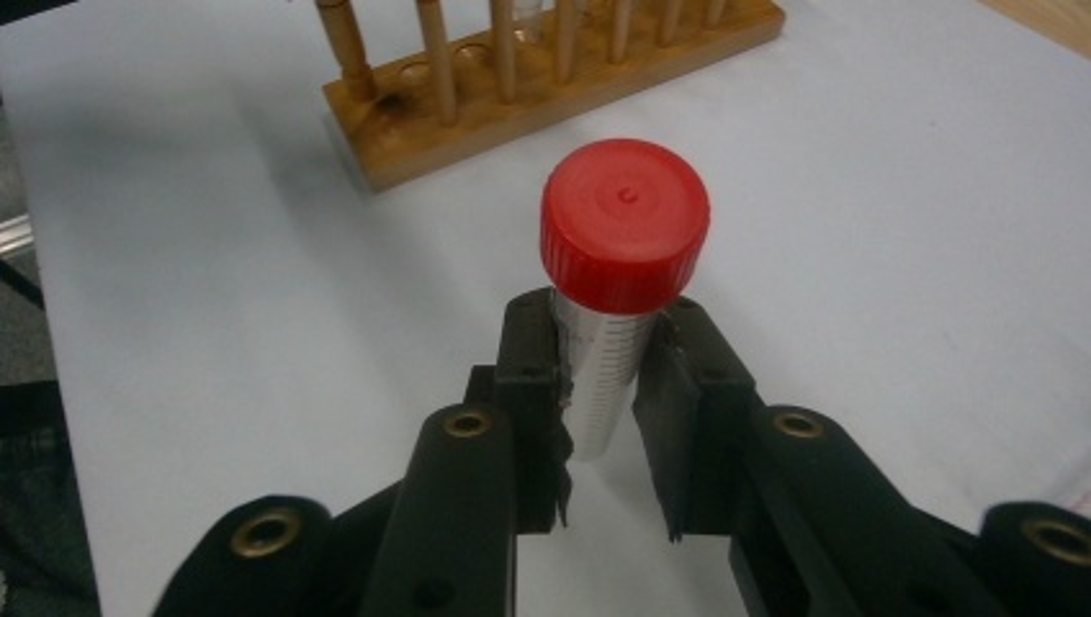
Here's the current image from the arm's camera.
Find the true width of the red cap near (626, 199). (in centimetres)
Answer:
approximately 1.8 centimetres
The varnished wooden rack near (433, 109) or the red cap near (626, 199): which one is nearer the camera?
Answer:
the red cap
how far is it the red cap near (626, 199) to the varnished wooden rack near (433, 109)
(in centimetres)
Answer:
approximately 22.7 centimetres
